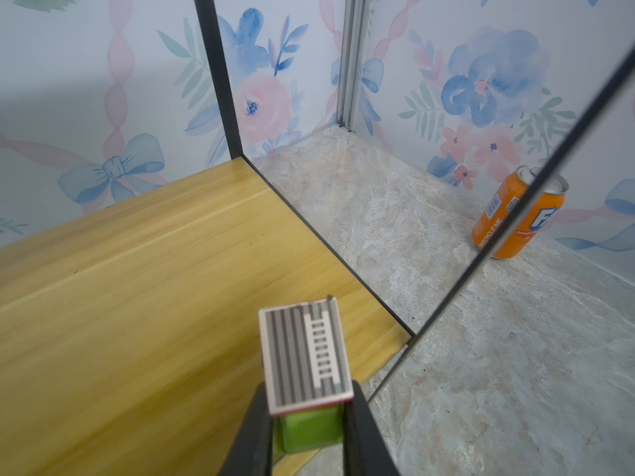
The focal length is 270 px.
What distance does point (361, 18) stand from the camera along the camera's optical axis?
0.550 m

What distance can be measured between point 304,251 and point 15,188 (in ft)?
1.334

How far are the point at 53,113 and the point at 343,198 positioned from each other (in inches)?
16.23

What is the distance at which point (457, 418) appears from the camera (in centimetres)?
27.6

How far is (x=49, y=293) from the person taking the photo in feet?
0.487

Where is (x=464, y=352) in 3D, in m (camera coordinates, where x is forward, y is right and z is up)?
(0.319, 0.172, -0.126)

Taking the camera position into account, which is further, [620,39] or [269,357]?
[620,39]

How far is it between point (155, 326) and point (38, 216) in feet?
1.227

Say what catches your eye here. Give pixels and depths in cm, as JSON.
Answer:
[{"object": "boxy mini car", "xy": [304, 354], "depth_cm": 7.7}]

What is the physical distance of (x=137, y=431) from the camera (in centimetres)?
11.0

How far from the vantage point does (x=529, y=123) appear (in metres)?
0.448

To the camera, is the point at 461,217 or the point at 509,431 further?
the point at 461,217

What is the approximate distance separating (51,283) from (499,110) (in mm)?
607

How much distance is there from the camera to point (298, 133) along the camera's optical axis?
62.5 cm

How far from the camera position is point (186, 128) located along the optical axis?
439 millimetres

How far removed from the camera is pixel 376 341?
141 millimetres

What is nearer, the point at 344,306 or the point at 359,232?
the point at 344,306

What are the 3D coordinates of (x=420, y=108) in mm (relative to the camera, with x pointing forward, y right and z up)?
(562, 209, 249)
